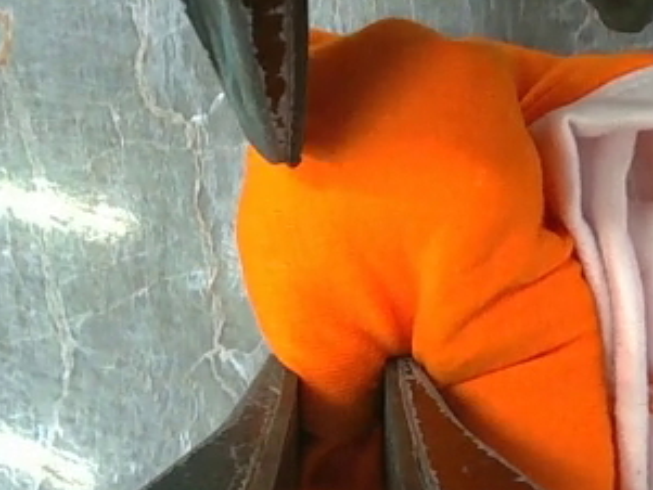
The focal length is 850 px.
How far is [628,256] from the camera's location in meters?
0.127

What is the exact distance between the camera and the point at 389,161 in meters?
0.123

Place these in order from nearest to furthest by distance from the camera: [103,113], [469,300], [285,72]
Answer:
[285,72]
[469,300]
[103,113]

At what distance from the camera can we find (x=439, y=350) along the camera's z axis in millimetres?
128

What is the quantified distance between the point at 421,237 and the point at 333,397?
1.21 inches

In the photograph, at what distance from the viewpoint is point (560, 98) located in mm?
136

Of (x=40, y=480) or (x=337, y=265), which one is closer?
(x=337, y=265)

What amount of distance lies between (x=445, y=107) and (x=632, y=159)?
0.107 ft

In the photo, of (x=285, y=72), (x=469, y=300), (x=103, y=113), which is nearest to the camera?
(x=285, y=72)

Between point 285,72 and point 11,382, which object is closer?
point 285,72

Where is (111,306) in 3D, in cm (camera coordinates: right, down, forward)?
(-5.2, 1.5, 20.6)

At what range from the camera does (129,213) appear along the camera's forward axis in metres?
0.202

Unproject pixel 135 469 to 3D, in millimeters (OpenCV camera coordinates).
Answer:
(-46, 54, 206)

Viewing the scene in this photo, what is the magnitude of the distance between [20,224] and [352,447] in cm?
11.9

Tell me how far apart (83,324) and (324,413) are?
95 millimetres

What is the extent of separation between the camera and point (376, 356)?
135mm

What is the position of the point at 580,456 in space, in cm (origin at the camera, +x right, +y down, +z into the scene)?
(3.8, 3.2, 12.5)

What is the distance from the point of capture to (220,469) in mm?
97

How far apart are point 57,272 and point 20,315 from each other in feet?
0.057

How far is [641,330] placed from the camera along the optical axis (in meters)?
0.126

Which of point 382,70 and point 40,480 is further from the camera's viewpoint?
point 40,480

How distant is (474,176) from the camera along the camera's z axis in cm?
12.1
